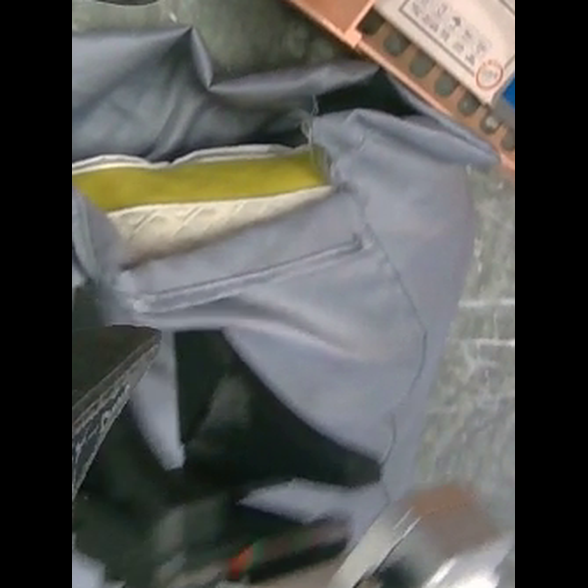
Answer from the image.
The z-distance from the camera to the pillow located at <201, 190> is 345mm.
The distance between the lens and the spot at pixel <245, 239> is 339mm.
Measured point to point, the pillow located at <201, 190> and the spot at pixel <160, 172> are 27mm apart.
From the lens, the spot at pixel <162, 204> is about 335mm away.
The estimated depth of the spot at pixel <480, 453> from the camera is 660mm.
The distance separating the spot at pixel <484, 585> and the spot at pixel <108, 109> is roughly 299mm.
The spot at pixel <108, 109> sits 382mm from the camera.
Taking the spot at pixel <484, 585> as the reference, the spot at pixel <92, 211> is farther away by 107mm.
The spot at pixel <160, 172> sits 355mm from the camera.
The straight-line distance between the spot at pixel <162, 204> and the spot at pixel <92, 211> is 35mm.
